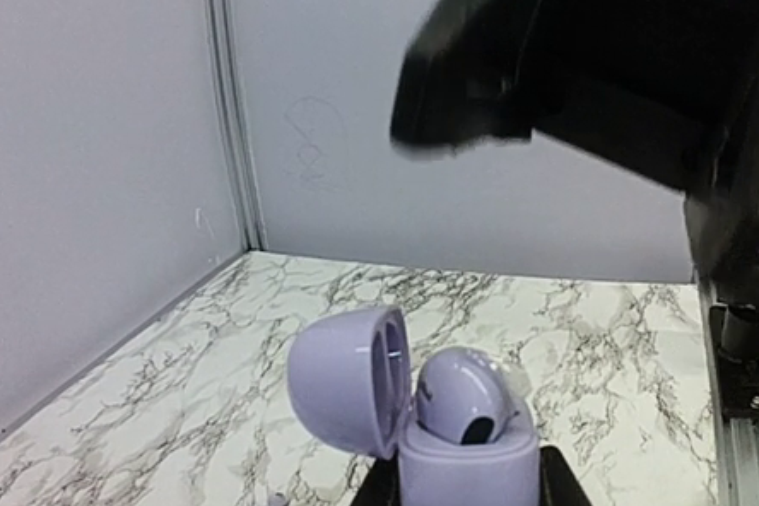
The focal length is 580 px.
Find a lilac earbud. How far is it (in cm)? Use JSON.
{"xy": [464, 404], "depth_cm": 7.7}
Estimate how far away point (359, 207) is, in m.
0.904
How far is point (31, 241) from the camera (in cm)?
55.0
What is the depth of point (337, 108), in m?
0.859
